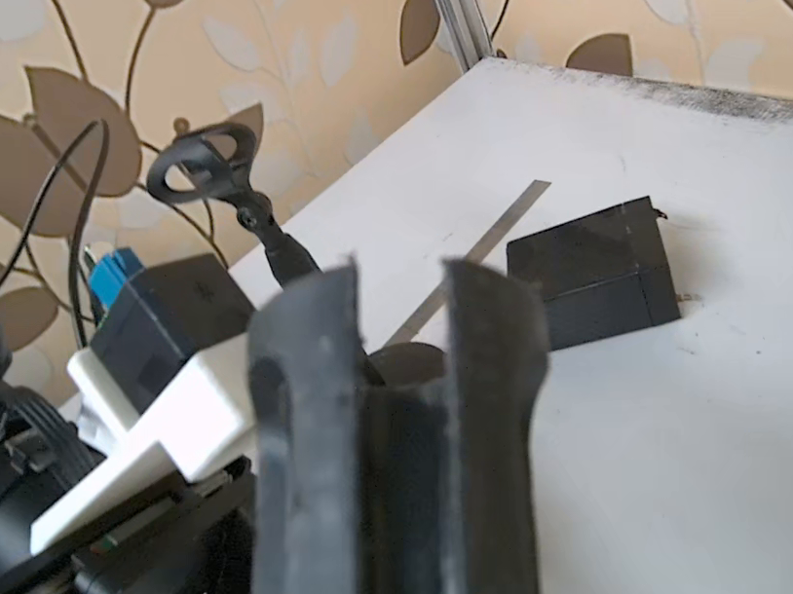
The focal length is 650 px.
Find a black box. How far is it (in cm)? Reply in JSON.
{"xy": [596, 267], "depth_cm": 41.0}
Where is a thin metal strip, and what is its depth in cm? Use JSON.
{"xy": [531, 194], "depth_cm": 57.0}
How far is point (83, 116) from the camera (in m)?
0.653
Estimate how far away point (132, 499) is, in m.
0.213
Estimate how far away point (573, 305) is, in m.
0.413
